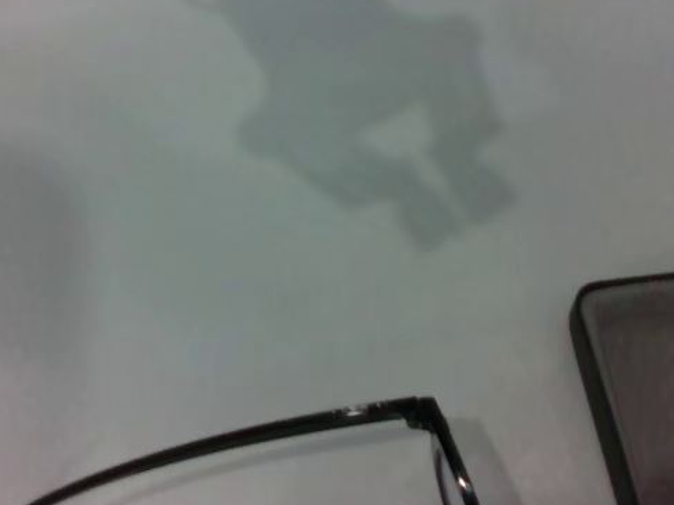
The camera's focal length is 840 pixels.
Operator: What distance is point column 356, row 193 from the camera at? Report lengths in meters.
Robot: 0.294 meters.
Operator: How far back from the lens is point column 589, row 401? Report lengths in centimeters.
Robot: 26.6 centimeters.
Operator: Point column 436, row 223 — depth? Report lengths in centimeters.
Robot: 28.8 centimeters.
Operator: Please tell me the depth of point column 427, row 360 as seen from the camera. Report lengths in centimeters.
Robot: 27.1 centimeters.
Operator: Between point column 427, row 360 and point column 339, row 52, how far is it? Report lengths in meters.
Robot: 0.121 meters.
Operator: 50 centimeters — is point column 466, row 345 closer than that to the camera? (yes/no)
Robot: Yes.
